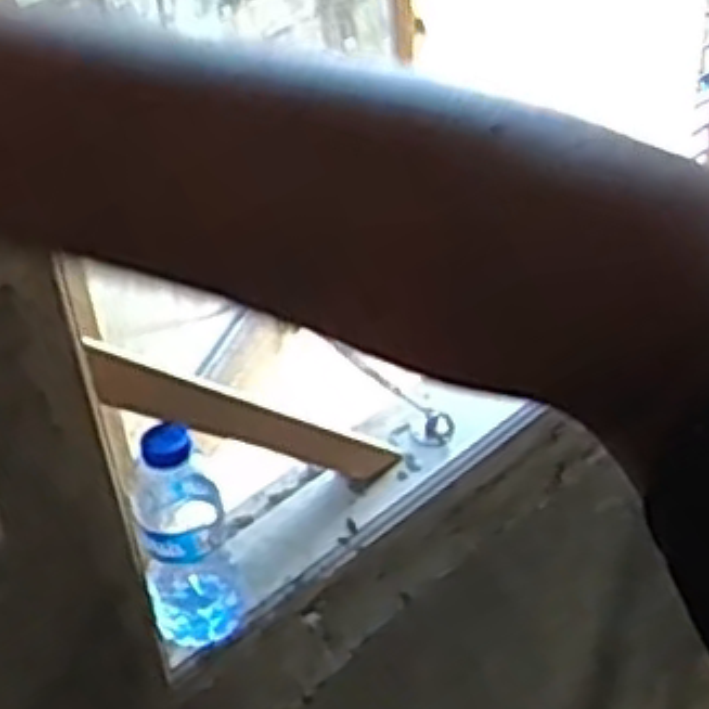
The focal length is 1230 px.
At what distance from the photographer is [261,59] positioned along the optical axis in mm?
334

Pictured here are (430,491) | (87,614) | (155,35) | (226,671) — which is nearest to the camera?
(155,35)

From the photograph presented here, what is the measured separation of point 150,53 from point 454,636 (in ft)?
2.564

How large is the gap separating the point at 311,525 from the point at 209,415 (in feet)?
0.504

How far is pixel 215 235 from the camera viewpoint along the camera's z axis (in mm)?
351

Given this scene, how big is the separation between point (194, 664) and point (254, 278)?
536 millimetres

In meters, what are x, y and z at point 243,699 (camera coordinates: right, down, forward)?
(-0.077, 0.241, 0.862)

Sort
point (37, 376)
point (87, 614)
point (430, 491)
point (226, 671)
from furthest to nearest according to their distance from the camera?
point (430, 491) → point (226, 671) → point (87, 614) → point (37, 376)

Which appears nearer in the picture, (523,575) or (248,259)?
(248,259)

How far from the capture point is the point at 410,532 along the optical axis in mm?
950

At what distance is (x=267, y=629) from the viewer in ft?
2.845

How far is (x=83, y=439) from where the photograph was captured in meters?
0.671

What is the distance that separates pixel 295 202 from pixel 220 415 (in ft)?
1.557

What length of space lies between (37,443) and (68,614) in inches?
4.41

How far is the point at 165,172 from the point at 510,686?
884 mm

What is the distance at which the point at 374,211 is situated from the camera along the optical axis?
0.336m

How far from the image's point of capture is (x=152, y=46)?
326 mm

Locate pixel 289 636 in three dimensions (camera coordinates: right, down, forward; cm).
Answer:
(-4.6, 20.1, 87.7)

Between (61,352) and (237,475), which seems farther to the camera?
(237,475)

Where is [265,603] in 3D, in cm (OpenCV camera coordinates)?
(-6.2, 17.5, 86.5)

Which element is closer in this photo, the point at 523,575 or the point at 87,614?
the point at 87,614

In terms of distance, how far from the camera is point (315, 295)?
0.350 metres

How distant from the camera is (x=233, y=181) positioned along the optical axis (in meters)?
0.344
